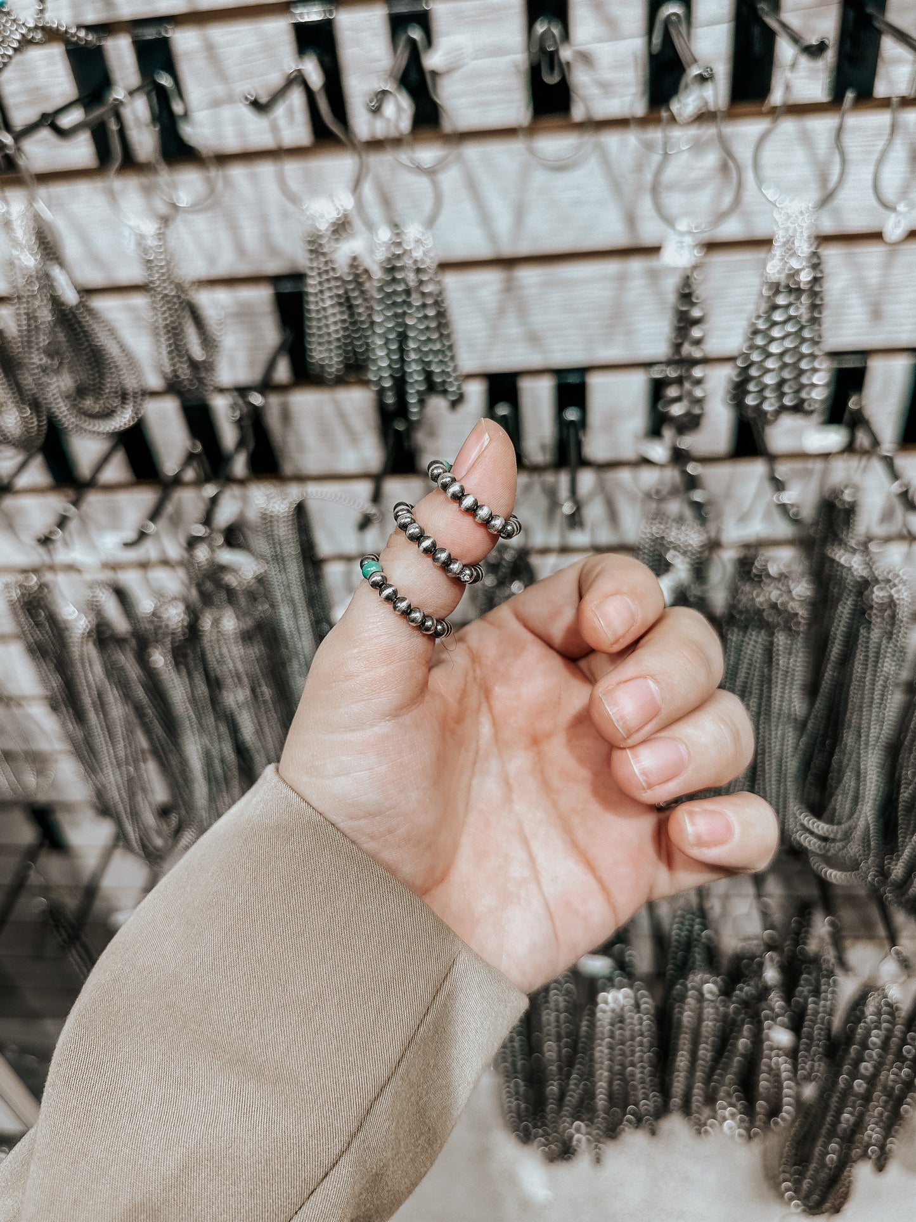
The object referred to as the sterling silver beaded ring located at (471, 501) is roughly 2 cm long.
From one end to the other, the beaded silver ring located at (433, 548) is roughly 2 cm.
